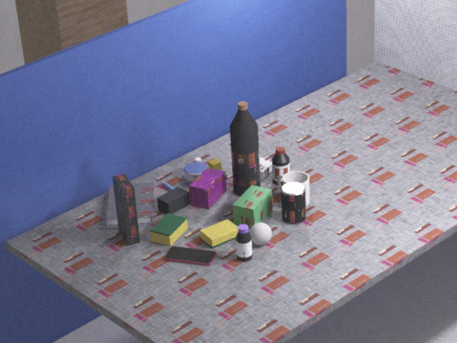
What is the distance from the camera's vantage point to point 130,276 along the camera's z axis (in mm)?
3448

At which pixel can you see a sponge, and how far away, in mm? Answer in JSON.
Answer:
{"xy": [168, 229], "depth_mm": 3576}

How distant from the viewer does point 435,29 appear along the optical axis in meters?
4.327

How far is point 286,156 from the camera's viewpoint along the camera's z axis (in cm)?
381.4

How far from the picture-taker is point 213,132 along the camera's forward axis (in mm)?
4374

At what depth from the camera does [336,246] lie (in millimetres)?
3523

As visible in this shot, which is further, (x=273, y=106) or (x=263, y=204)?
(x=273, y=106)

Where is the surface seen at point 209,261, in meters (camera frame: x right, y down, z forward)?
(-0.055, 0.261, 3.478)

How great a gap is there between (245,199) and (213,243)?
187mm

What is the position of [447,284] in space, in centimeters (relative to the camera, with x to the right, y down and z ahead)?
(79.7, 41.0, 435.4)

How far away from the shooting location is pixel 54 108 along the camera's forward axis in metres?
3.822

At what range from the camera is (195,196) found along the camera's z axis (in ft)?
12.271

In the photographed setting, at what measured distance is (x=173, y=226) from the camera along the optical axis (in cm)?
359.2

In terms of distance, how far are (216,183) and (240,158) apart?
0.112 metres

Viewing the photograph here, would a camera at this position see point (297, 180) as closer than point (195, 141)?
Yes

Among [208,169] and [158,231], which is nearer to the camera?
[158,231]

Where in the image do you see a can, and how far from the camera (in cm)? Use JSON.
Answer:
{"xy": [293, 203], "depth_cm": 359.9}

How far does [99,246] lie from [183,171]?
17.82 inches

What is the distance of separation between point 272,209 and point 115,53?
745 millimetres
